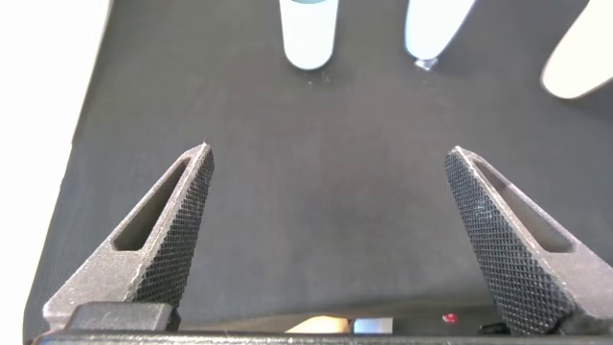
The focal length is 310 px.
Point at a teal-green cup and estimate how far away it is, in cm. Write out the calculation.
Pixel: (309, 34)
Endpoints: (283, 35), (334, 35)
Apparent size = 334 − 283 = 51 px
Real size ≈ 6.6 cm
Distance from the camera = focal length × real size / apparent size = 310 × 6.6 / 51 = 40.1 cm
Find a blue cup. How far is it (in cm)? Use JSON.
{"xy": [436, 29], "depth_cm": 38.6}
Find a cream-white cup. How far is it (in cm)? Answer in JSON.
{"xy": [580, 62], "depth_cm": 35.7}
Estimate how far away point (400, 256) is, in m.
0.306
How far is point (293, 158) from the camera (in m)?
0.366
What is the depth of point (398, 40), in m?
0.461
